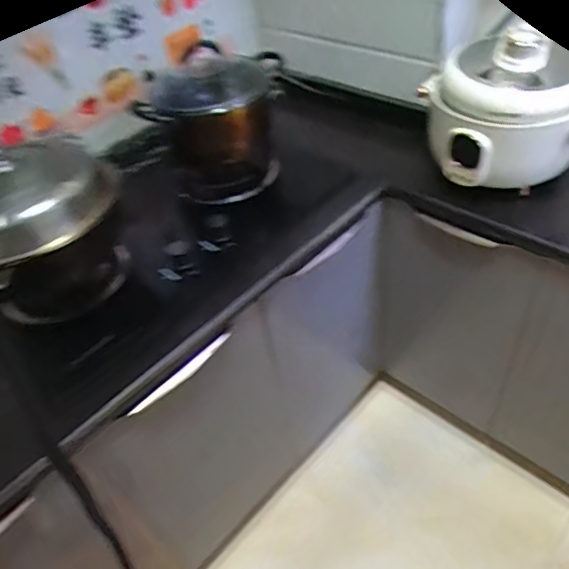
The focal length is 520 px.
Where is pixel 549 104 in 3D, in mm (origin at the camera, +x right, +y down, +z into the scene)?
(442, -301, 863)

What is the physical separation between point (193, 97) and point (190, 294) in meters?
0.392

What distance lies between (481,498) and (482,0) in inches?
45.40

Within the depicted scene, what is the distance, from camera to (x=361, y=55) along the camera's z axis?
3.939ft

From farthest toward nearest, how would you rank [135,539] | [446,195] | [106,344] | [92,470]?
1. [135,539]
2. [92,470]
3. [446,195]
4. [106,344]

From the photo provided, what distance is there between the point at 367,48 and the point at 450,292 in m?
0.668

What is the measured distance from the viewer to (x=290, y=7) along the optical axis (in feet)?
3.505

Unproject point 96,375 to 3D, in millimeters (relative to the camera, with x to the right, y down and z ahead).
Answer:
(-328, 158, 903)

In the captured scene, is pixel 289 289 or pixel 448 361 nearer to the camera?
pixel 289 289

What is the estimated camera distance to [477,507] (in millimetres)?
1298

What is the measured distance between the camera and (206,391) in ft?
3.799

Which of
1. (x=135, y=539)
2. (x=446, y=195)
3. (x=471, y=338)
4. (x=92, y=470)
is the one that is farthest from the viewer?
(x=471, y=338)

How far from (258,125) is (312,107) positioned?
0.224 metres

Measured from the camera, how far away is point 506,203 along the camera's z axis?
100.1cm

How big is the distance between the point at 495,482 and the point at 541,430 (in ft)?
0.893

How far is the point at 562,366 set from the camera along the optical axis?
1041 millimetres

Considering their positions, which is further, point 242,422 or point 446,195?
point 242,422

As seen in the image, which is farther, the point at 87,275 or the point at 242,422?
the point at 242,422

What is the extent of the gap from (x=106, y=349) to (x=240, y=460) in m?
0.582

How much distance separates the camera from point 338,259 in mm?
1130

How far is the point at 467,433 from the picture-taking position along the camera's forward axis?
1438mm

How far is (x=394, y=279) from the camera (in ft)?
4.433

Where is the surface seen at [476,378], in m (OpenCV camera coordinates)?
(0.541, 0.263, 1.458)
